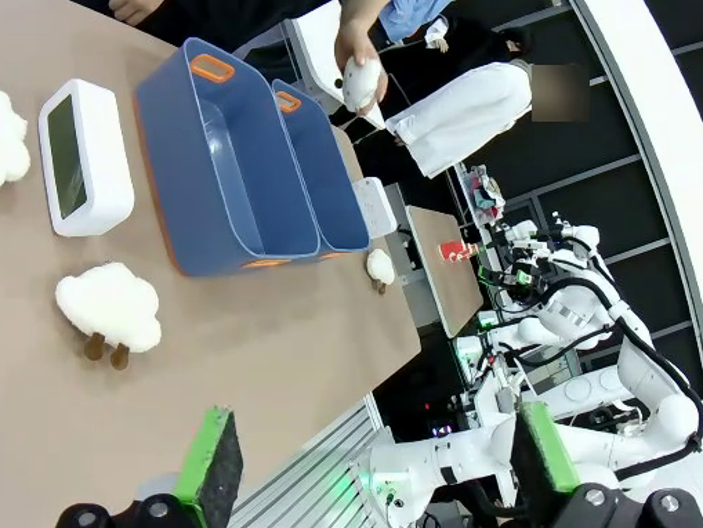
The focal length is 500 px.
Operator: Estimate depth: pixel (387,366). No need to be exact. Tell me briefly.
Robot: In this image, the depth of pixel (387,366) is roughly 98 cm.
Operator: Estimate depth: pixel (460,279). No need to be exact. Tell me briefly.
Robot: In this image, the depth of pixel (460,279) is roughly 247 cm.
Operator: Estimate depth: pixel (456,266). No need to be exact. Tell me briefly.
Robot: In this image, the depth of pixel (456,266) is roughly 248 cm.
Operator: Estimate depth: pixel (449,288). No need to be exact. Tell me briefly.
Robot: In this image, the depth of pixel (449,288) is roughly 222 cm.
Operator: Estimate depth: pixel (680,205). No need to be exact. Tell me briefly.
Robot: In this image, the depth of pixel (680,205) is roughly 353 cm.
